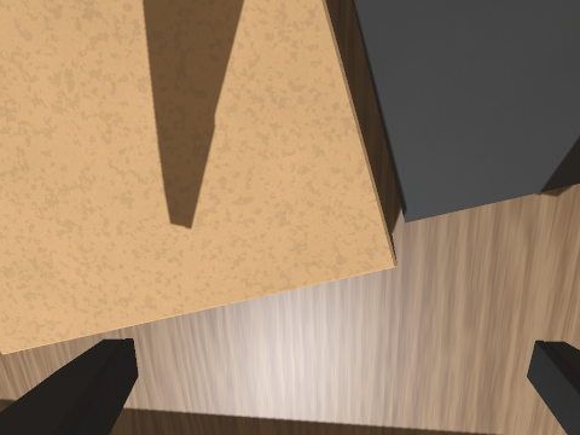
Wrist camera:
Depth to the tile @ <527, 93>, please.
Answer:
11.3 centimeters
Give the depth of the spot at <433, 33> relative to the camera.
Answer:
11.2 centimeters
Give me the depth of the spot at <225, 221>.
Answer:
12.3 centimeters
What distance is the box @ <141, 158> from the camera at?
Answer:
12.0 centimeters
Report the point-to-point distance between the tile @ <527, 93> and the box @ <141, 158>.
Answer:
10.5 centimeters
Is the distance from the camera to the spot at <579, 185> greater than the distance to the spot at <346, 97>? Return a boolean.
Answer:
True
Could you estimate how far the spot at <245, 70> is from the camera?
Answer:
10.8 centimeters
